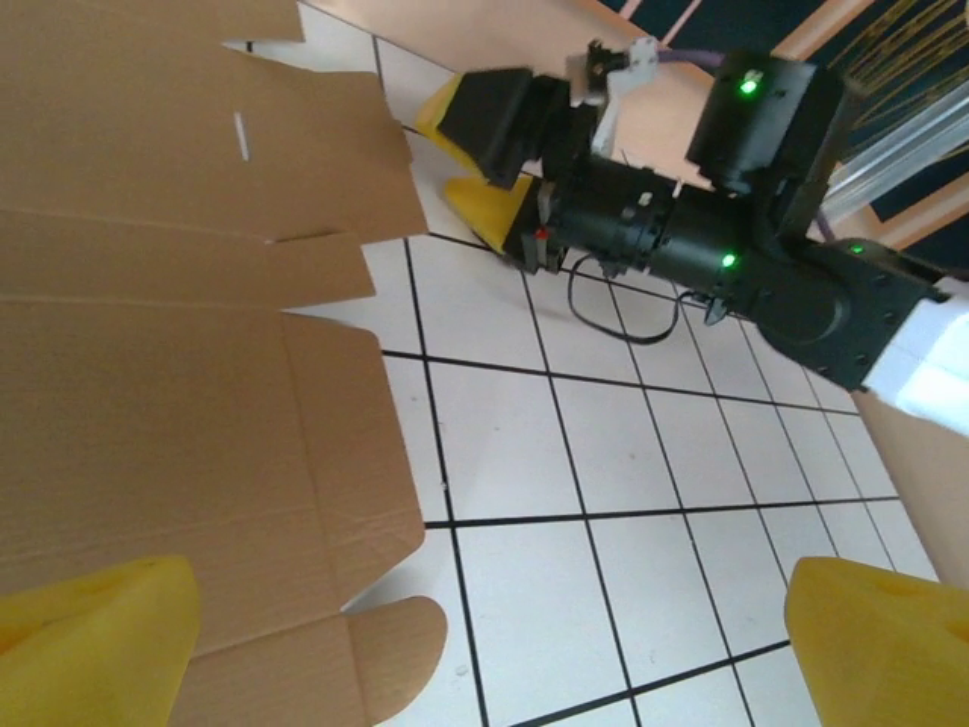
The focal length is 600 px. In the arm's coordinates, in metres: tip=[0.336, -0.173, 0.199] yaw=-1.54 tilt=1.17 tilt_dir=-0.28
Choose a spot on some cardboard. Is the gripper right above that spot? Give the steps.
Cardboard: at (206, 424)
Spot straight below the gripper: (196, 696)
Gap right in the image ≈ -0.024 m
Gap up in the image ≈ 0.107 m
Image right, in the arm's axes = (cos(yaw), sin(yaw)) = (cos(-1.54), sin(-1.54)) = (0.031, -1.000)
Image up, in the arm's axes = (-sin(yaw), cos(yaw)) = (1.000, 0.031)
Move = gap right × image right + gap up × image up = -0.024 × (0.031, -1.000) + 0.107 × (1.000, 0.031) = (0.106, 0.027) m
New position = tip + move = (0.336, -0.173) + (0.106, 0.027) = (0.442, -0.146) m
Length of the move = √(0.106² + 0.027²) = 0.109 m
Lined up (within 0.02 m)? 0.109 ≥ 0.02, so no
